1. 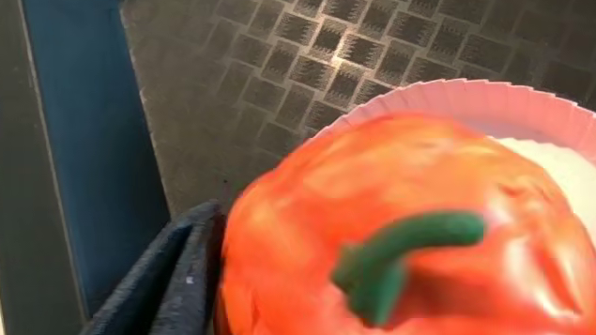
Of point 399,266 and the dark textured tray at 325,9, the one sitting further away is the dark textured tray at 325,9.
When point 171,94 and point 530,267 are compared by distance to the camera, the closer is point 530,267.
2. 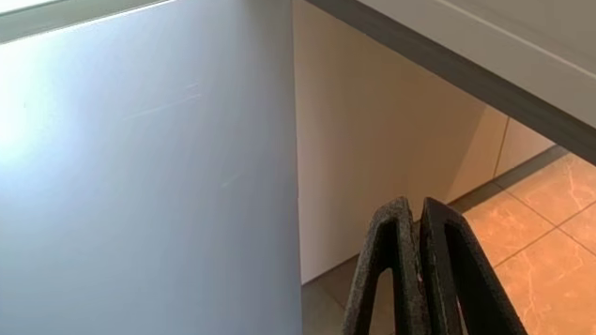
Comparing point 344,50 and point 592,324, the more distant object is point 592,324.
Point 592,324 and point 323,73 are 81.5 cm apart.
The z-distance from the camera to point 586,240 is 140.2 cm.
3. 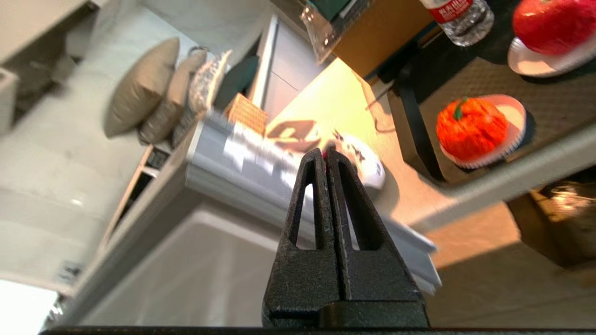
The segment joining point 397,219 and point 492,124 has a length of 18.5 cm.
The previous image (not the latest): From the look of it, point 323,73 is 92.8 cm from the camera.
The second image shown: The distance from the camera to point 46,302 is 77.8 cm.
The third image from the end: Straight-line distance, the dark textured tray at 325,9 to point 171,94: 5.2 cm.
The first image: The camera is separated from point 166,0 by 19.6 cm.
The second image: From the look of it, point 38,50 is 62.9 cm from the camera.
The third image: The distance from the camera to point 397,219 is 45.8 cm.
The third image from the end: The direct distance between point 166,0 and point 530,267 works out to 14.5 cm.
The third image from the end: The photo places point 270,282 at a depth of 10.3 cm.
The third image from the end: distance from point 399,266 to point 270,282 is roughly 2.3 cm
